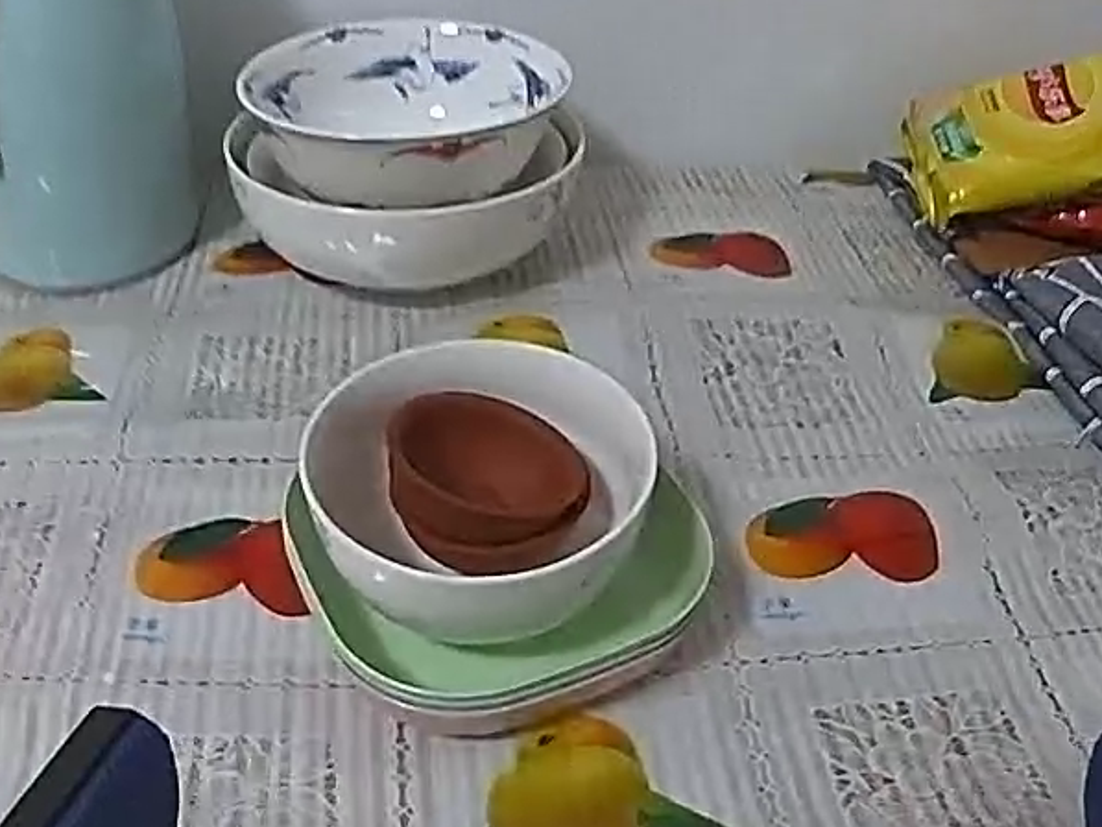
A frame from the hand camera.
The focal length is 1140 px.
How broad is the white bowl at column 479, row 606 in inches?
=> about 4.7 inches
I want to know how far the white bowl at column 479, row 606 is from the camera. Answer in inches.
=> about 13.7 inches
